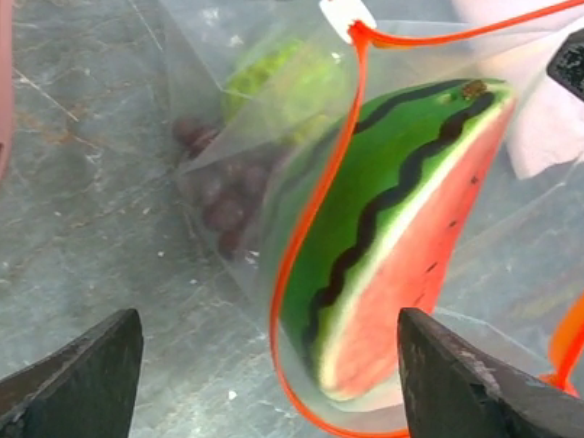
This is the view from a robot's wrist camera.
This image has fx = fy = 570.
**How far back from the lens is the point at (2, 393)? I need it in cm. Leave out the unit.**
8.9

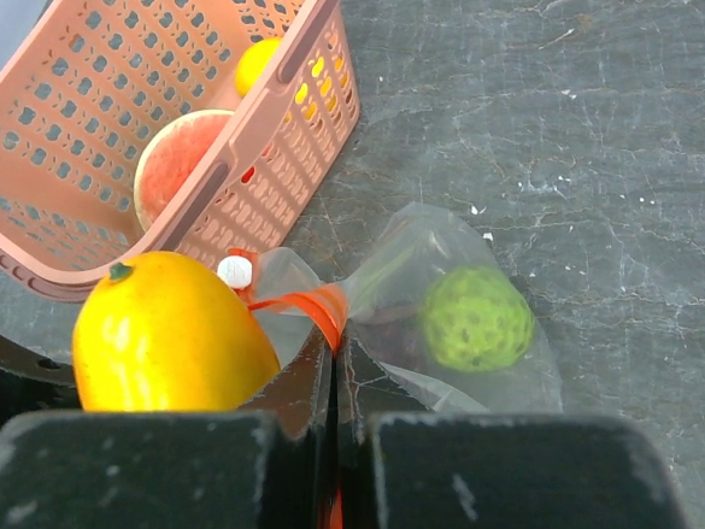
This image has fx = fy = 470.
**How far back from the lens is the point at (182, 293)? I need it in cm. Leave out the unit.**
12.6

